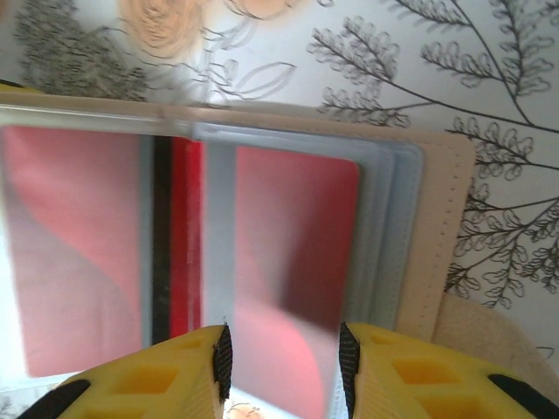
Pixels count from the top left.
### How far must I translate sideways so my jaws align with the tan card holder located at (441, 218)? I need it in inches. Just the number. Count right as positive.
1.6

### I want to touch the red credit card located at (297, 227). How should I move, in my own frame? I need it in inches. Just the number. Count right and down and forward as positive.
0.1, -1.0, 0.6

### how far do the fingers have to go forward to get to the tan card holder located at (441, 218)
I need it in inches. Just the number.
0.4

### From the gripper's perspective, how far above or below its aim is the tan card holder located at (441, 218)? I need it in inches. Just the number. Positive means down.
-1.3

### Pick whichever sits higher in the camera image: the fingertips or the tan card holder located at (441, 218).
the tan card holder located at (441, 218)

